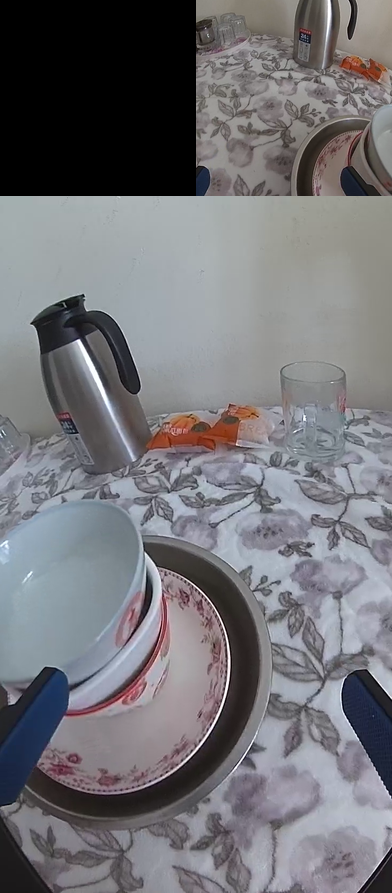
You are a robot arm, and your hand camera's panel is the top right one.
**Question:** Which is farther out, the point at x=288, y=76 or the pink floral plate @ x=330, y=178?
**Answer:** The point at x=288, y=76.

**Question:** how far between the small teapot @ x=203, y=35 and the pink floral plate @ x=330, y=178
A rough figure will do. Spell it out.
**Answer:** Fifty-nine centimetres.

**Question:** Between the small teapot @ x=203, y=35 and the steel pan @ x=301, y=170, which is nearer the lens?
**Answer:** The steel pan.

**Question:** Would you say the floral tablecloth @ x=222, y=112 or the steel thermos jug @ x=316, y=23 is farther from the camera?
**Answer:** The steel thermos jug.

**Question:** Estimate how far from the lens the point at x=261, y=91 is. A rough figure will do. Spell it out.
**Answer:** Thirty-seven centimetres.

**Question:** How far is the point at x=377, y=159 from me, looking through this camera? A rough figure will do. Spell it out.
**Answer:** Twelve centimetres.

